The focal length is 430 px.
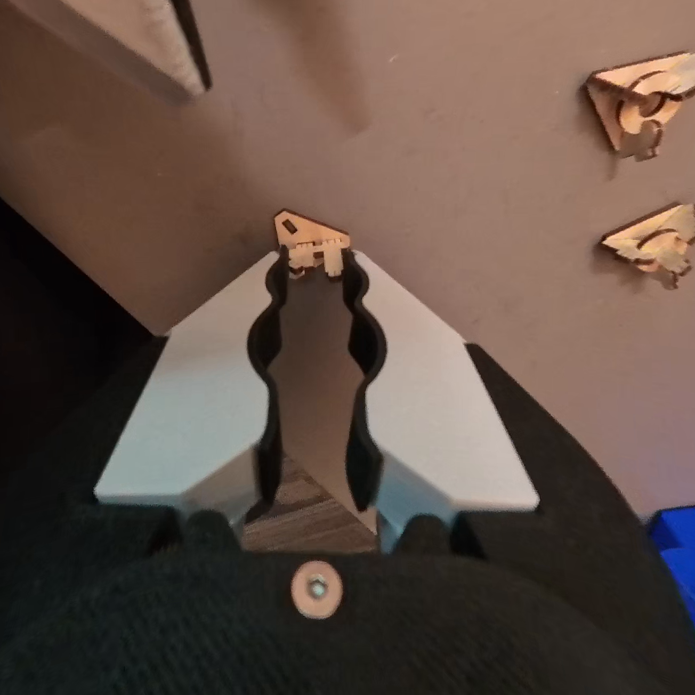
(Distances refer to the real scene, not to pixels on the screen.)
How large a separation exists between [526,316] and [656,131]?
8.8 centimetres

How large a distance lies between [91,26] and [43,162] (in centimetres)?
12.5

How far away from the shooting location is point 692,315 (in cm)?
20.5

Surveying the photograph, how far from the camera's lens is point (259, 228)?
0.154 metres

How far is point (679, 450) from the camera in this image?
28.7cm

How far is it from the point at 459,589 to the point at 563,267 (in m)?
0.158

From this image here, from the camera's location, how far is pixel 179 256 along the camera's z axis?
0.523 feet

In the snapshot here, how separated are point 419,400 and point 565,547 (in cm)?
3.0

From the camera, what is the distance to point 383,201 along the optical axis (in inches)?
5.96

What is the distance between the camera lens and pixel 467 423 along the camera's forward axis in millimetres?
79

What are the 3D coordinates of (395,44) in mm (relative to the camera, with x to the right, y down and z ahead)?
(14, -90, 116)

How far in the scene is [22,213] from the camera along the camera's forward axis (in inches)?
5.52

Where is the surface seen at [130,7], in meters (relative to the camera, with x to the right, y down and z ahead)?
(-0.021, -0.032, 0.035)

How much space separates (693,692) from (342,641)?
0.123 ft

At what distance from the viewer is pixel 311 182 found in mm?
143

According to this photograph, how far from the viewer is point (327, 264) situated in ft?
0.478

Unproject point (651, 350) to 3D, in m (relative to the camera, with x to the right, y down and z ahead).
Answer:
(0.145, -0.002, 0.220)
